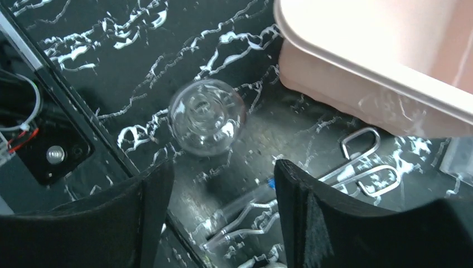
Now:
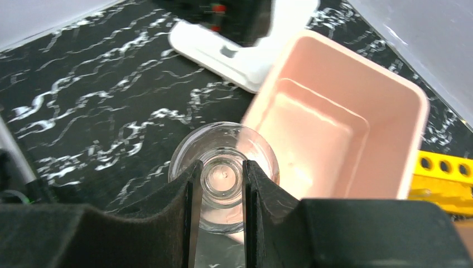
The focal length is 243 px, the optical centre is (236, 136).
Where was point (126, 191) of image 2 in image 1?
[153, 71]
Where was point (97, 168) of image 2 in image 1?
[116, 46]
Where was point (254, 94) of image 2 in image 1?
out of view
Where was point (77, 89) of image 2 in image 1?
out of view
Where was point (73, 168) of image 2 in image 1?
[84, 48]
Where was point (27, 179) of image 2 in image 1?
[34, 65]
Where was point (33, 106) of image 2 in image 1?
out of view
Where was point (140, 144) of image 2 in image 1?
[164, 12]
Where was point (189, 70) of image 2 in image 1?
out of view
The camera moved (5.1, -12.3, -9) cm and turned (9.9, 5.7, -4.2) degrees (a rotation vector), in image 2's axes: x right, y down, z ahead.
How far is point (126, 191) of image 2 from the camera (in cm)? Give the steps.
In image 1: (153, 71)
Lens distortion: small
With the camera's turn undone = (153, 71) rotated by (-9.9, -5.7, 4.2) degrees = (132, 106)
Shift in y = 106 - 191 = -85 px
Pixels from centre = 106 - 136 = -30 px
Depth = (focal length * move down - pixels from centre * move ahead) / shift = (243 * (-12.3) - (-30) * (-9)) / (-85) = (-2988.9 - 270) / (-85) = -3258.9 / (-85) = 38.3 cm
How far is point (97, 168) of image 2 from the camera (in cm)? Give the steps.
In image 1: (116, 46)
Lens distortion: small
With the camera's turn undone = (116, 46) rotated by (-9.9, -5.7, 4.2) degrees = (97, 79)
Shift in y = 79 - 168 = -89 px
Pixels from centre = 79 - 136 = -57 px
Depth = (focal length * move down - pixels from centre * move ahead) / shift = (243 * (-12.3) - (-57) * (-9)) / (-89) = (-2988.9 - 513) / (-89) = -3501.9 / (-89) = 39.3 cm
